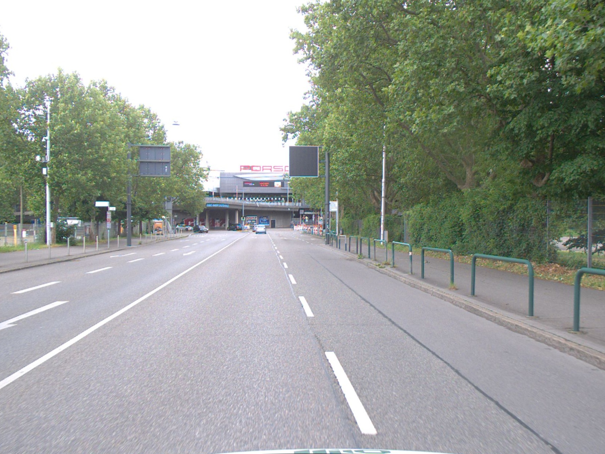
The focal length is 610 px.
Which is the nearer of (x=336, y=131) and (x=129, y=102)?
(x=336, y=131)

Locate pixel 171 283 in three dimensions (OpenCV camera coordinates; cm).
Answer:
(-343, 143, 1611)

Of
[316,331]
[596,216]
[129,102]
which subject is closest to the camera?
[316,331]

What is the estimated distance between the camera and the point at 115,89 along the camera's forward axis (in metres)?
54.0

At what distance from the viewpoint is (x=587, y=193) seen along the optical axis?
1780cm

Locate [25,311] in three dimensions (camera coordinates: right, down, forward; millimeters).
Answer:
(-5190, 1505, 11536)

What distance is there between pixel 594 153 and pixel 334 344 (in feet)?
46.5

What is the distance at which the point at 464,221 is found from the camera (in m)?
26.2

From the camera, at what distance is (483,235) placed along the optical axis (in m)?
25.1

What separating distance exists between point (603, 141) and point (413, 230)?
67.4 ft

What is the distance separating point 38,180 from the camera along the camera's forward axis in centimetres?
4150

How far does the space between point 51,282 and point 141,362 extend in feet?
38.5

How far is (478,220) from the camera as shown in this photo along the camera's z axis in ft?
83.7

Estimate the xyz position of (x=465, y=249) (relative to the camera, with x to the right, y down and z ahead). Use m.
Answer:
(6.96, 0.89, 26.03)

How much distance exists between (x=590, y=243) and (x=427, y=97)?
721 cm

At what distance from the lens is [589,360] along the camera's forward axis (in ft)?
23.6

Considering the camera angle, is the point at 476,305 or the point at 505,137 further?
the point at 505,137

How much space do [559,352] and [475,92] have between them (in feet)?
39.6

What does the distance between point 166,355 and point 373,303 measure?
5874 millimetres

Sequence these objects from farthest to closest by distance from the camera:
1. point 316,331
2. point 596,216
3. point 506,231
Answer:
1. point 506,231
2. point 596,216
3. point 316,331

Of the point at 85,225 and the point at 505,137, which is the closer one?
the point at 505,137

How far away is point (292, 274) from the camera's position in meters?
19.5

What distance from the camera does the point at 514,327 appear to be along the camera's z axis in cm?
956
